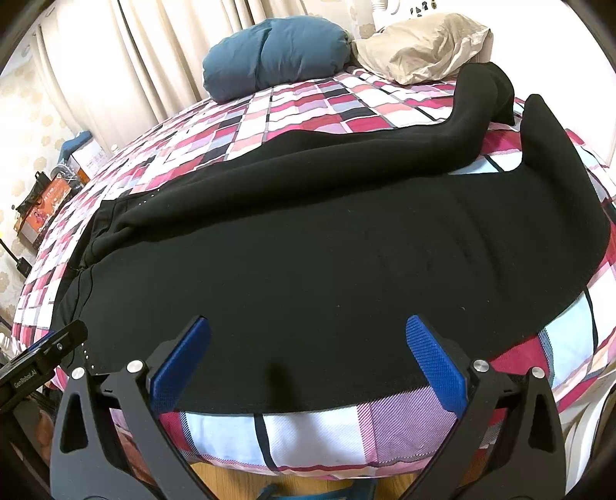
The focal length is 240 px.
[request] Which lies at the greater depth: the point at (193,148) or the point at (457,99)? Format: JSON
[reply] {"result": "point at (193,148)"}
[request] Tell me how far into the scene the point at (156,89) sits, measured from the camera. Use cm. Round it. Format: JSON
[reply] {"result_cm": 111}
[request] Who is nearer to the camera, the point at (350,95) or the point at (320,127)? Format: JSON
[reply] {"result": "point at (320,127)"}
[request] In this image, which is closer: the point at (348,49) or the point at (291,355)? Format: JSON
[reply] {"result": "point at (291,355)"}
